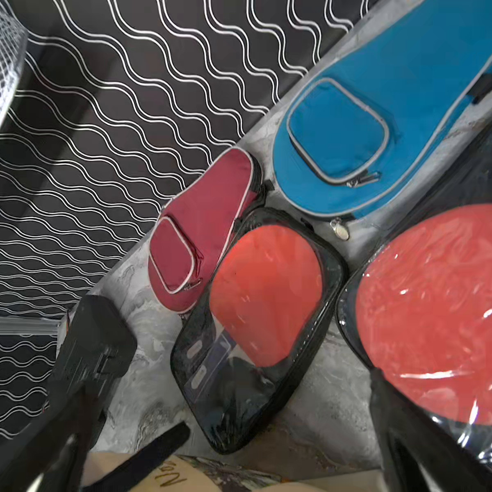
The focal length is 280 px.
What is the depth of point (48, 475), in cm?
6.8
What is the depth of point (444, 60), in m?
0.279
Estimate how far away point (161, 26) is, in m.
0.363
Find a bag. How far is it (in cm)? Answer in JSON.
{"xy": [250, 337], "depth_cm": 35.8}
